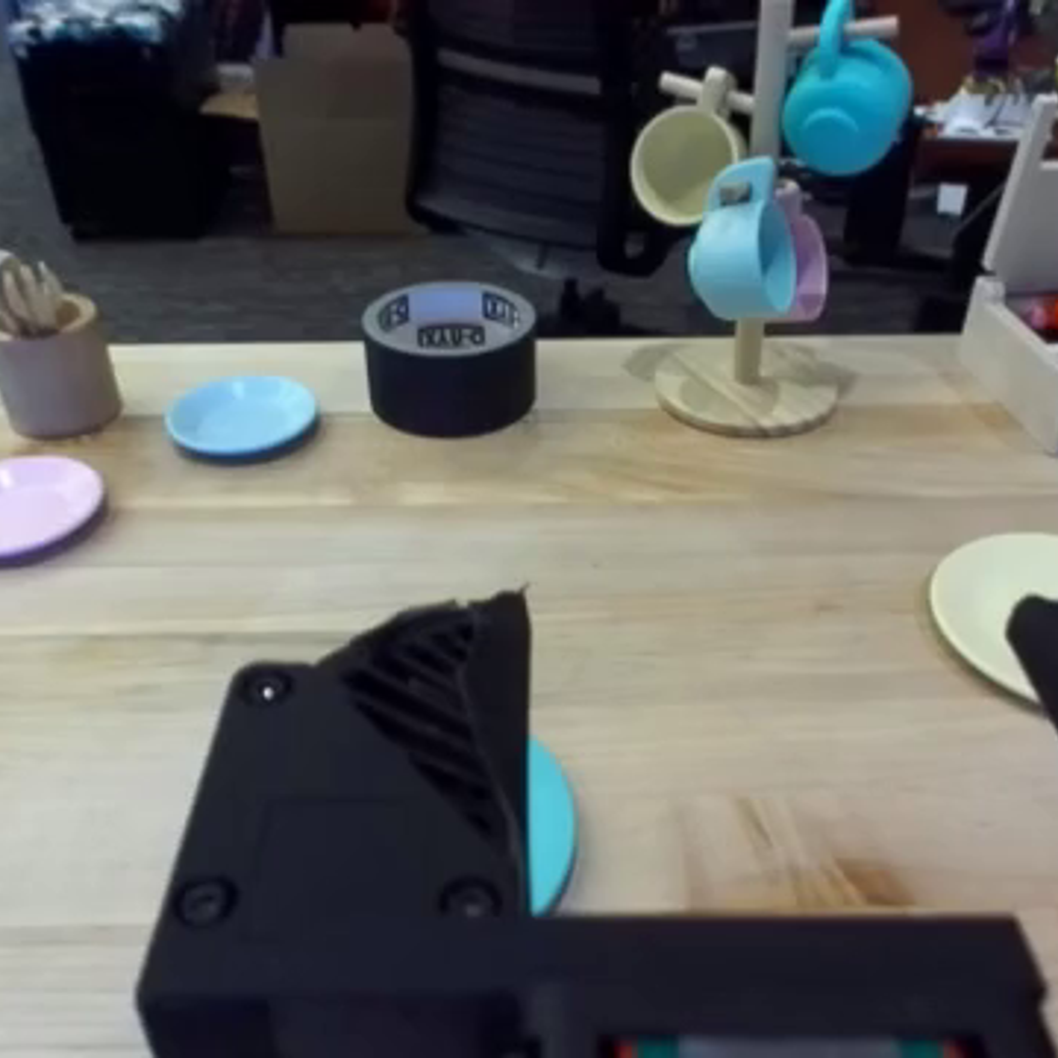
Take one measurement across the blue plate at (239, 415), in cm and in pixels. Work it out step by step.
Real size ≈ 7.9 cm
Edge pixels: (166, 417), (315, 417)
Size in pixels = 315 - 166 = 149 px
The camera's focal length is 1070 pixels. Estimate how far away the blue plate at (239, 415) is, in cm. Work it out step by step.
Distance from the camera = focal length · real size / size in pixels = 1070 · 7.9 / 149 = 56.7 cm
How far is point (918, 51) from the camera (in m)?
1.427
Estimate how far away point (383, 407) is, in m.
0.577
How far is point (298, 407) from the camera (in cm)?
57.9
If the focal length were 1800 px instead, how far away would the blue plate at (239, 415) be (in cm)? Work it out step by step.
Distance from the camera = focal length · real size / size in pixels = 1800 · 7.9 / 149 = 95.4 cm
